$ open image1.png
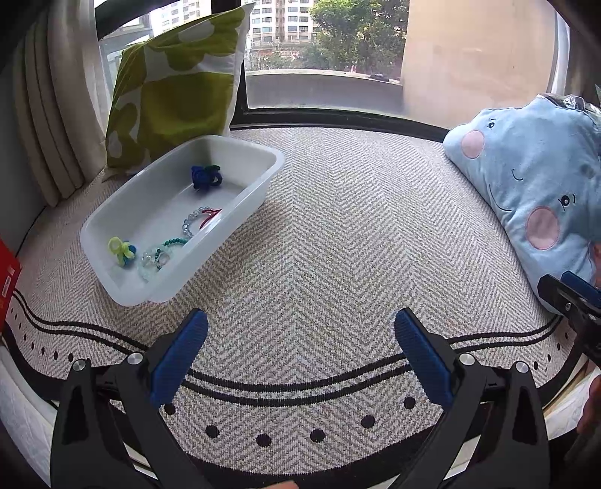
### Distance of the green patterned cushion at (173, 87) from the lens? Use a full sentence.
From the viewpoint of this photo, the green patterned cushion at (173, 87) is 12.4 inches away.

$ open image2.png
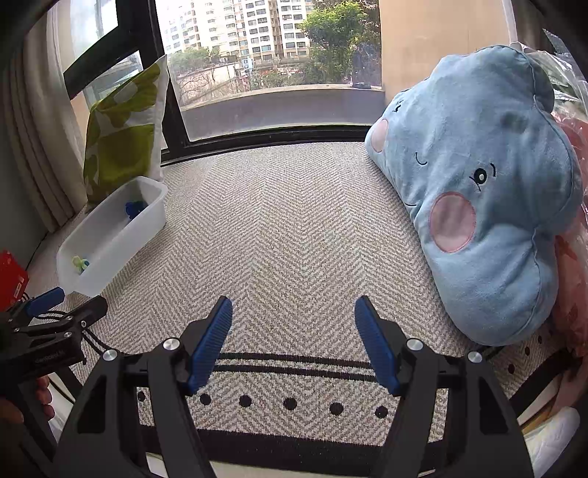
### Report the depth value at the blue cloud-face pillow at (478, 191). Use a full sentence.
From the viewpoint of this photo, the blue cloud-face pillow at (478, 191) is 6.7 inches away.

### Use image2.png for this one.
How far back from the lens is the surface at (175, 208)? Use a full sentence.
From the lens, the surface at (175, 208) is about 17.1 inches away.

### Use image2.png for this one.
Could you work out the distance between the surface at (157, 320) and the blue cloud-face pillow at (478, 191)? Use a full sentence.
A string stretched from the surface at (157, 320) to the blue cloud-face pillow at (478, 191) would measure 16.8 inches.

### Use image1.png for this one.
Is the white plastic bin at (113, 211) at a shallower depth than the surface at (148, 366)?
nope

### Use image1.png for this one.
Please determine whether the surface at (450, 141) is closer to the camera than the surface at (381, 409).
nope

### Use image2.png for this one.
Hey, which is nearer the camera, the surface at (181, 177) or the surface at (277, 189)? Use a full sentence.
Of the surface at (277, 189) and the surface at (181, 177), the one nearer the lens is the surface at (277, 189).

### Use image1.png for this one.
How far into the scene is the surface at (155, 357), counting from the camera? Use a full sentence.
The surface at (155, 357) has a depth from the camera of 2.6 inches.

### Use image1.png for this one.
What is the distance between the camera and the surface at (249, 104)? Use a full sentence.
The estimated depth of the surface at (249, 104) from the camera is 21.6 inches.

